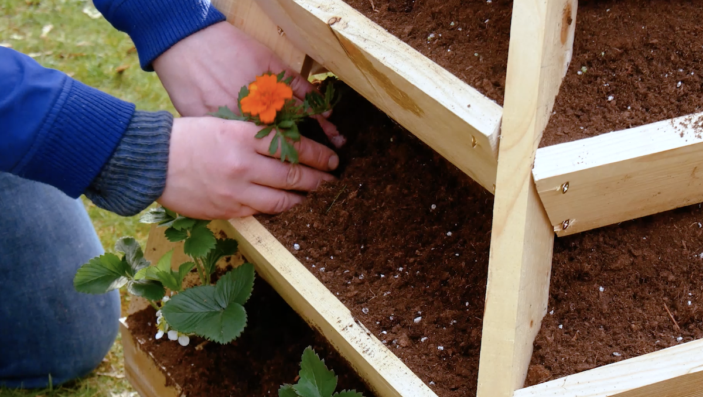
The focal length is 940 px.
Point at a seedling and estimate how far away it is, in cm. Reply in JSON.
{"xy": [181, 301], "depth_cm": 79.1}
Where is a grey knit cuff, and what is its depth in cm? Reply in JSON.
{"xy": [136, 166], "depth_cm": 78.3}
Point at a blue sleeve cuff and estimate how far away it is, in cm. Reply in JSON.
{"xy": [76, 138], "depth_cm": 77.2}
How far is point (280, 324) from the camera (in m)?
0.88
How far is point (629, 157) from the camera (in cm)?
61.9
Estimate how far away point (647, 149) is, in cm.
62.2
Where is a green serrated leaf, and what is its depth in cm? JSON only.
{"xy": [204, 315], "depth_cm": 78.4}
